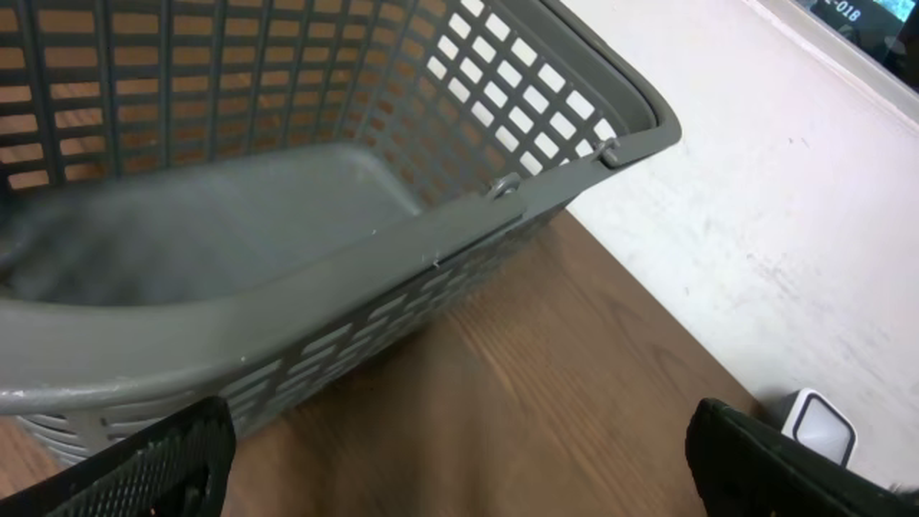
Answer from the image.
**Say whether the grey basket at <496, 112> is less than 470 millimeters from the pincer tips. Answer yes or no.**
yes

